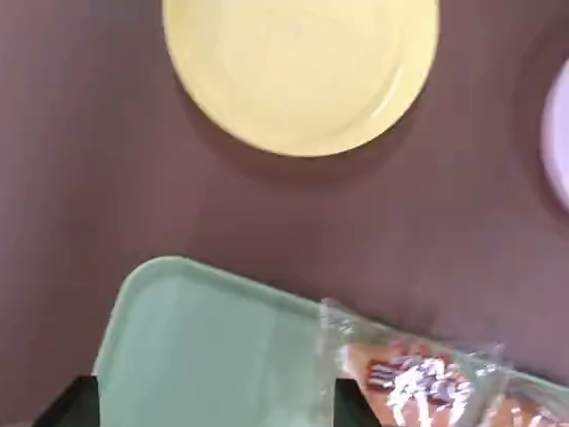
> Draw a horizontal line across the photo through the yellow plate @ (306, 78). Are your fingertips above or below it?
below
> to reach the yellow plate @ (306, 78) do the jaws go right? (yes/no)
yes
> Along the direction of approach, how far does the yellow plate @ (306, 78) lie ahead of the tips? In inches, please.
5.7 in
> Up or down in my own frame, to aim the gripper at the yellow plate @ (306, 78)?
up
